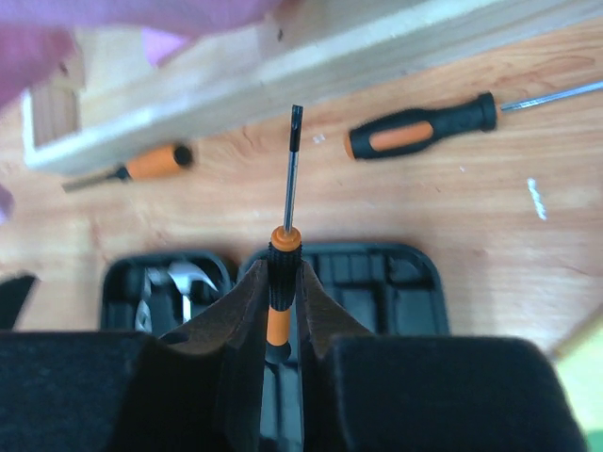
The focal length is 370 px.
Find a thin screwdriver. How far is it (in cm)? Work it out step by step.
Pixel: (284, 258)
Edge pixels: (273, 234), (300, 234)
Size in pixels = 300 − 273 = 27 px
Physical size ≈ 1.0 cm
Distance = focal length × physical size ÷ size in pixels = 370 × 1.0 ÷ 27 = 13.7 cm
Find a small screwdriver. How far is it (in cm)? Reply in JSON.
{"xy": [409, 131], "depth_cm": 23.4}
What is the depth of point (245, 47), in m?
0.320
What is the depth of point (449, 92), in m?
0.253
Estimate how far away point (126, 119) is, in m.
0.307
